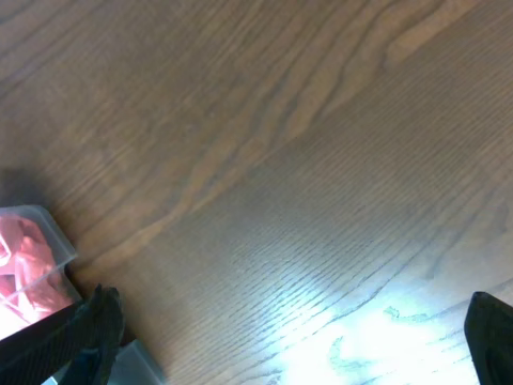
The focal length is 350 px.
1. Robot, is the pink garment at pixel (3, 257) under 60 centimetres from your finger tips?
yes
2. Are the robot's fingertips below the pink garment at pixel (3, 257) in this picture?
yes
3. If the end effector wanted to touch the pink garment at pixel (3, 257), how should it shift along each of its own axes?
23.7 centimetres to the left, 9.4 centimetres down, 15.8 centimetres forward
